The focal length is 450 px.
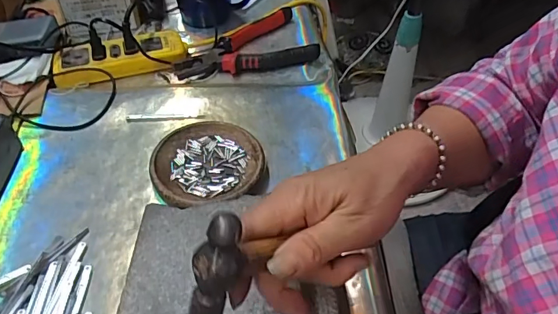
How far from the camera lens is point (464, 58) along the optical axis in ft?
4.982

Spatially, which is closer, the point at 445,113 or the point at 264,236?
the point at 264,236

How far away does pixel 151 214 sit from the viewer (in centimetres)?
36.2

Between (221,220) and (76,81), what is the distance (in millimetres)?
419

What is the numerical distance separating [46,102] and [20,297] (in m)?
0.253

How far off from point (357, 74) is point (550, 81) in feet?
3.349

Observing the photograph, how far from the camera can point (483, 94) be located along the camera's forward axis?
37.1 cm

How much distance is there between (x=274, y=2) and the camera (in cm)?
73.0

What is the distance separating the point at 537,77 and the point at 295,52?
1.005 feet

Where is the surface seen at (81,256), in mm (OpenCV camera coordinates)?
(-180, 90, 397)

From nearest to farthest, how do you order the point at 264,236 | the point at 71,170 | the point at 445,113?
1. the point at 264,236
2. the point at 445,113
3. the point at 71,170

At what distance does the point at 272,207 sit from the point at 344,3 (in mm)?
1510

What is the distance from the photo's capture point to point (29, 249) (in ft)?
1.315

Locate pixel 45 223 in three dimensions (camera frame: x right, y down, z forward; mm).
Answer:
(-226, 65, 418)

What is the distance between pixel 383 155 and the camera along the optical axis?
305mm

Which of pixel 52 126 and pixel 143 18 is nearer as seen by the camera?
pixel 52 126

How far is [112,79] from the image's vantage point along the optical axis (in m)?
0.559

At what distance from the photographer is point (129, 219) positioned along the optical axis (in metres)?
0.426

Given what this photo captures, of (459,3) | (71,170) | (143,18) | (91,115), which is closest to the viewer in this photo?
(71,170)

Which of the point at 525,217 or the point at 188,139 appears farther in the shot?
the point at 188,139

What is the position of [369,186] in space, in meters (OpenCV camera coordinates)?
(0.054, 0.017, 0.279)

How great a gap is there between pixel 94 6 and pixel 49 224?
34.8 cm

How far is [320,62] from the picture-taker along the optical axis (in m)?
0.620
